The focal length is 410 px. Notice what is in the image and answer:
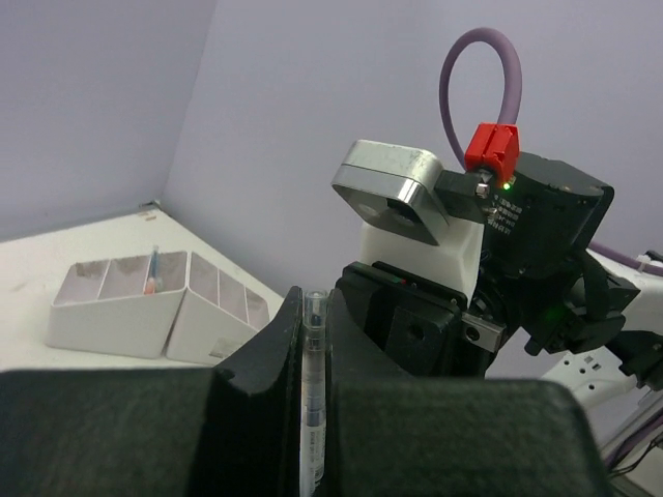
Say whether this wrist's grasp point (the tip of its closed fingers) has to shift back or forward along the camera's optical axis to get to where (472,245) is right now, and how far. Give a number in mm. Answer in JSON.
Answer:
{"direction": "forward", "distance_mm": 19}

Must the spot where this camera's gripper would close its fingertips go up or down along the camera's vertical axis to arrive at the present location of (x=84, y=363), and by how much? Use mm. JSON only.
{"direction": "down", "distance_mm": 122}

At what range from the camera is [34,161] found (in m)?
0.64

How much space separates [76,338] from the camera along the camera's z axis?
0.52 meters

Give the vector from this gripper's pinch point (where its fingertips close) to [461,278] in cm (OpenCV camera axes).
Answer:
(5.9, -1.3, 1.8)

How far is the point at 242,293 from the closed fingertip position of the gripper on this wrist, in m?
0.52

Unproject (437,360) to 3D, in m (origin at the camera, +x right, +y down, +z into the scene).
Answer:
(0.040, 0.044, 0.162)

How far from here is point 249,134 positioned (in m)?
0.84

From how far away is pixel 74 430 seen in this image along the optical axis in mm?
32

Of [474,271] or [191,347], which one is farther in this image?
[191,347]

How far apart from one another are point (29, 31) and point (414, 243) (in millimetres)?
646

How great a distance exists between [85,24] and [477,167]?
0.69 metres

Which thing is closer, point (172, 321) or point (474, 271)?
point (474, 271)

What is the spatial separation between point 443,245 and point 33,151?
28.40 inches

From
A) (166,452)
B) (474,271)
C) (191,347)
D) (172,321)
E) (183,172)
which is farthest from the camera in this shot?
(183,172)

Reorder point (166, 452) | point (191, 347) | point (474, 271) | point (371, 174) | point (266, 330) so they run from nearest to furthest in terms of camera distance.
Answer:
point (166, 452) → point (266, 330) → point (371, 174) → point (474, 271) → point (191, 347)

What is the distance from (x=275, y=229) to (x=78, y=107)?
15.98 inches

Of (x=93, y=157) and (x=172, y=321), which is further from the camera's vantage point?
(x=93, y=157)

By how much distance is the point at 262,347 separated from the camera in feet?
0.31

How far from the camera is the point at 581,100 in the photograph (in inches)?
23.80

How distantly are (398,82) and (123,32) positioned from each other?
1.515 ft

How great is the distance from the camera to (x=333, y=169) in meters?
0.78

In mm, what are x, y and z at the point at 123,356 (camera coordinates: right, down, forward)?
(-297, 146, 556)

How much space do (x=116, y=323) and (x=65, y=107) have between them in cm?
37.5

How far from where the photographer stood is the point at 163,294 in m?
0.51

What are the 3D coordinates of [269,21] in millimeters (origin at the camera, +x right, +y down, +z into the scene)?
(-130, -439, 764)

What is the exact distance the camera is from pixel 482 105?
65.7 cm
